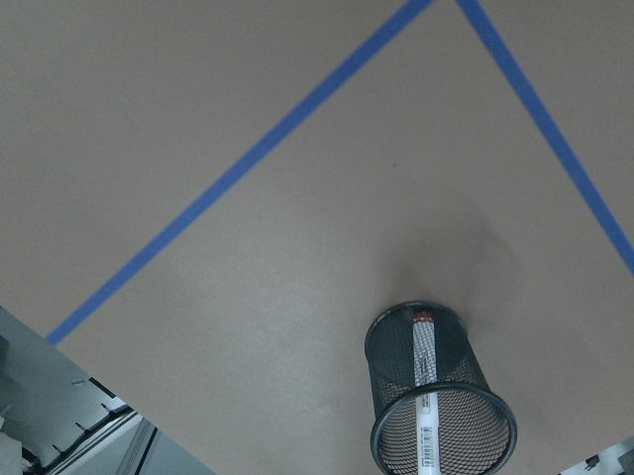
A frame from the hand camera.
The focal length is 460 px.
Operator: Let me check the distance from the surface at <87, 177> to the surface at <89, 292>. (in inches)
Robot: 3.8 in.
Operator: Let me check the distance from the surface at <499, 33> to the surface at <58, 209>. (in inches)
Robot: 12.9 in.
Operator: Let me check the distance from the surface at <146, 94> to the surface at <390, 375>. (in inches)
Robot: 9.8 in.
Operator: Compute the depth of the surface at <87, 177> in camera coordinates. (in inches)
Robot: 12.9 in.
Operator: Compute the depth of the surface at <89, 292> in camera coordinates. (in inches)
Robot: 14.5 in.
